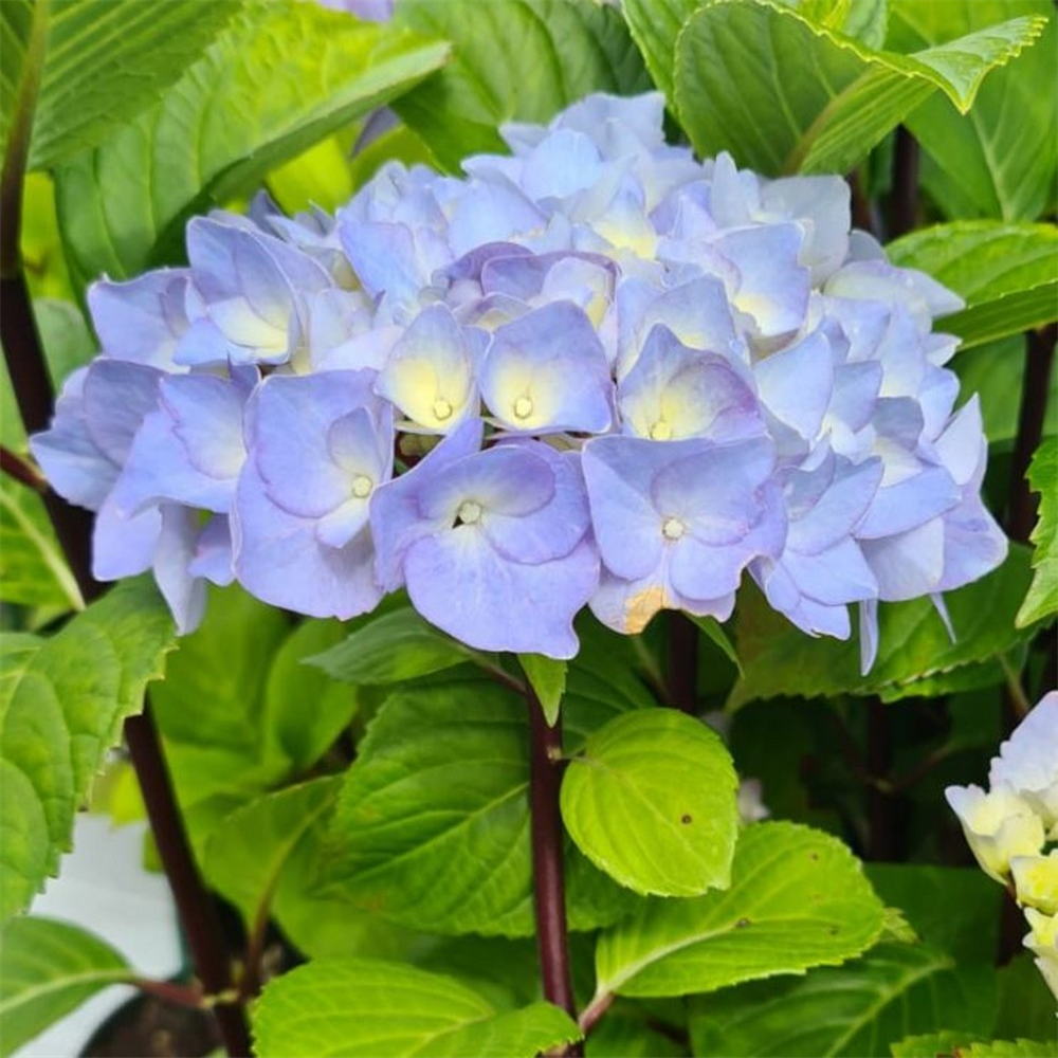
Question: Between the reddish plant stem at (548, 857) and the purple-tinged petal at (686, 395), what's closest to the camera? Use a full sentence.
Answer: Checking the reddish plant stem at (548, 857) against the purple-tinged petal at (686, 395), the one with less depth is the purple-tinged petal.

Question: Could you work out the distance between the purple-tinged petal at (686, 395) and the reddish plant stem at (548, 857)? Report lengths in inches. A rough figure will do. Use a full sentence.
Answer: distance from the purple-tinged petal at (686, 395) to the reddish plant stem at (548, 857) is roughly 5 in

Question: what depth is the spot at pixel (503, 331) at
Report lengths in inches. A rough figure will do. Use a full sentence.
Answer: The camera is separated from the spot at pixel (503, 331) by 15 in.

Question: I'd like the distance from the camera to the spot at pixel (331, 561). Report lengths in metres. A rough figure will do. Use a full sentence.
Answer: Measured from the camera, the spot at pixel (331, 561) is 0.38 m away.

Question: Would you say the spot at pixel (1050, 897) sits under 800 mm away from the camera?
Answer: Yep.

